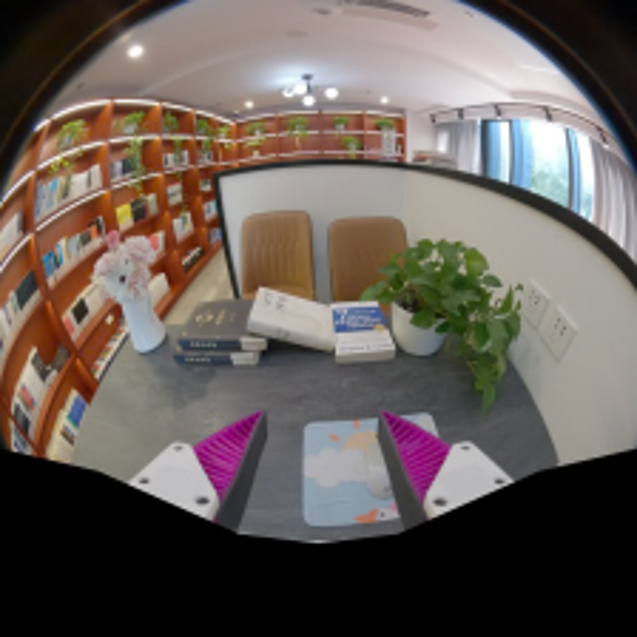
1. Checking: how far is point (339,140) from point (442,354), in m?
The distance is about 4.435m.
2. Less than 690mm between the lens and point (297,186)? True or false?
False.
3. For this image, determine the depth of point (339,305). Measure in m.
About 0.709m from the camera.
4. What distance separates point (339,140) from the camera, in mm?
3598mm or so.
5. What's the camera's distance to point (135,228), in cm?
Estimated at 177.3cm.
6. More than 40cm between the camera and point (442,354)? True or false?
True.
